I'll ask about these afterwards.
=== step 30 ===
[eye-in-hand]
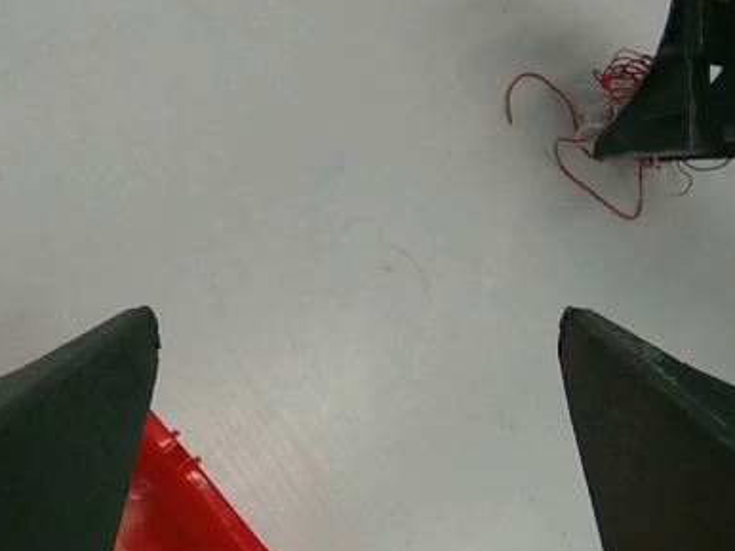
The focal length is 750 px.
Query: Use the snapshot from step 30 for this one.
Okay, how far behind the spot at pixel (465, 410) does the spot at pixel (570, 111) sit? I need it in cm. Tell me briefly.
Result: Something like 10.8 centimetres.
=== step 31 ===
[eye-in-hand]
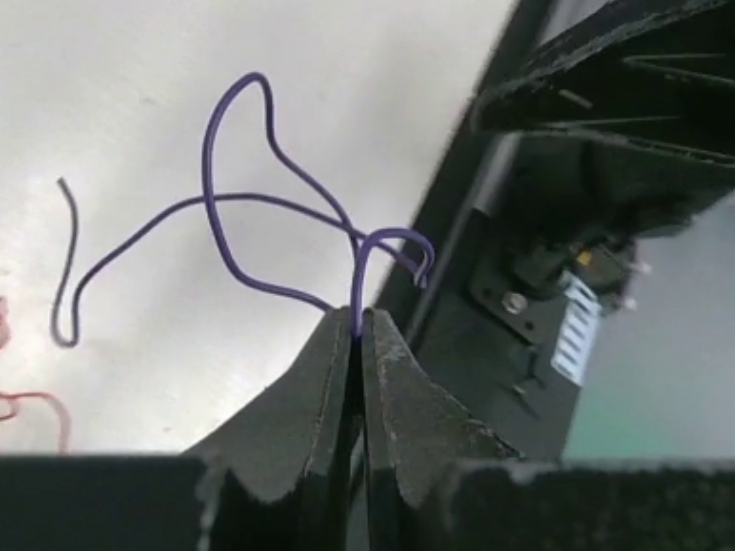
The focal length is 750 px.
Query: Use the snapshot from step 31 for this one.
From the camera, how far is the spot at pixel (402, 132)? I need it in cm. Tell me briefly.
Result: 48.3 centimetres.
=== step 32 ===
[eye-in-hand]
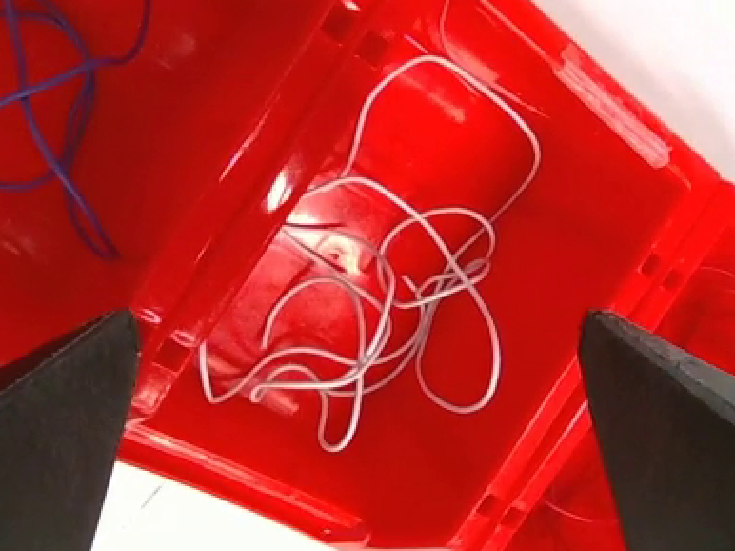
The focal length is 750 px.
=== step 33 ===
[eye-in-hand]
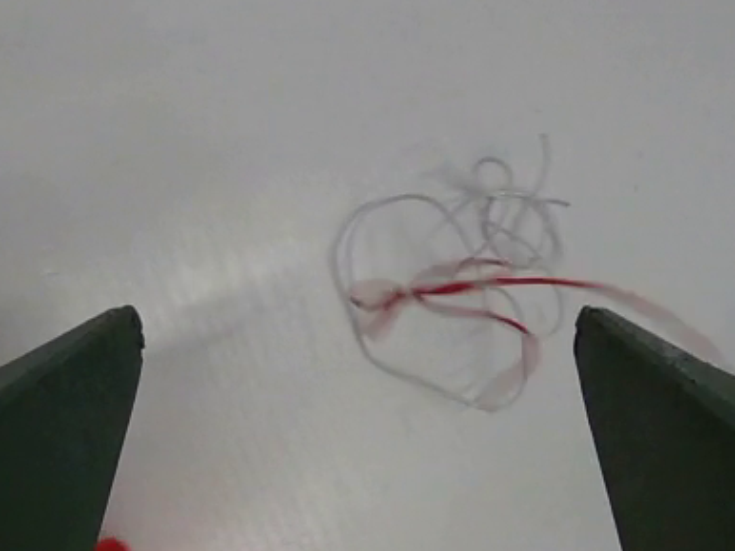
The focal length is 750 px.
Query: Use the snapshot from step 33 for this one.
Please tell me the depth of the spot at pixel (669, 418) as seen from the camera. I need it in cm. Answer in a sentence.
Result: I'd estimate 10.5 centimetres.
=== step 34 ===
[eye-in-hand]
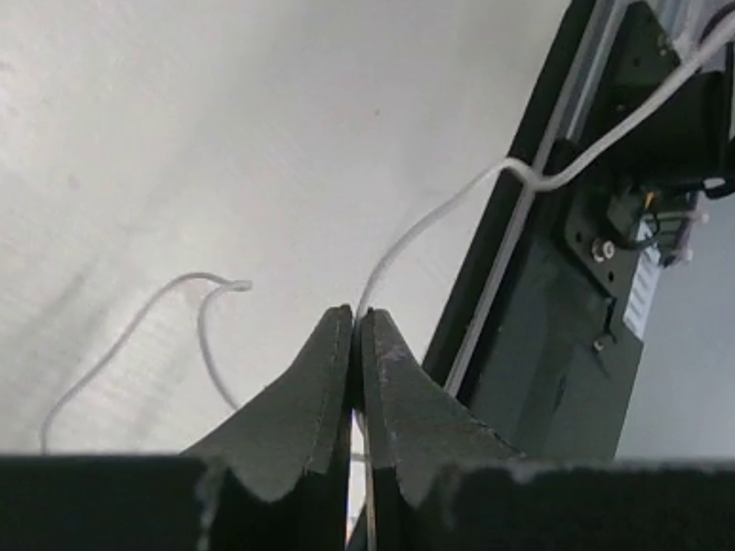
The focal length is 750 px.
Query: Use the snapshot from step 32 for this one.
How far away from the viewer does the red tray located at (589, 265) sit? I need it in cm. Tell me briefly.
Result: 23.7 centimetres, roughly.
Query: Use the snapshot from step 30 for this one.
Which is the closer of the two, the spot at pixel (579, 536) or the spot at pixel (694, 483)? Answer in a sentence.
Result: It looks like the spot at pixel (694, 483) is nearer.
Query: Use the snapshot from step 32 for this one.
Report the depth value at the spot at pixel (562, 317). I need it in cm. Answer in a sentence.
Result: The camera is 23.7 centimetres from the spot at pixel (562, 317).
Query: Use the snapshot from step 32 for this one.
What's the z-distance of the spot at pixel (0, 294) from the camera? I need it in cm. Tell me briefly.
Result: Estimated at 22.9 centimetres.
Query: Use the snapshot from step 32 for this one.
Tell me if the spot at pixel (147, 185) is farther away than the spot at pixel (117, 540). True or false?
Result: false
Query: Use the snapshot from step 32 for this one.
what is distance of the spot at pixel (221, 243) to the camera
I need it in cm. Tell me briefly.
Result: Maybe 17.9 centimetres.
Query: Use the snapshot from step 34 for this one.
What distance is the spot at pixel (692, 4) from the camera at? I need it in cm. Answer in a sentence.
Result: The spot at pixel (692, 4) sits about 55.6 centimetres away.
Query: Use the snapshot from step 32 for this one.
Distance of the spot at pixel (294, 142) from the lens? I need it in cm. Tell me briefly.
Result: Around 17.7 centimetres.
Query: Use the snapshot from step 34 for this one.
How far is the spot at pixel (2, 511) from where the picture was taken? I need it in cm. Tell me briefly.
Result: Somewhere near 3.3 centimetres.
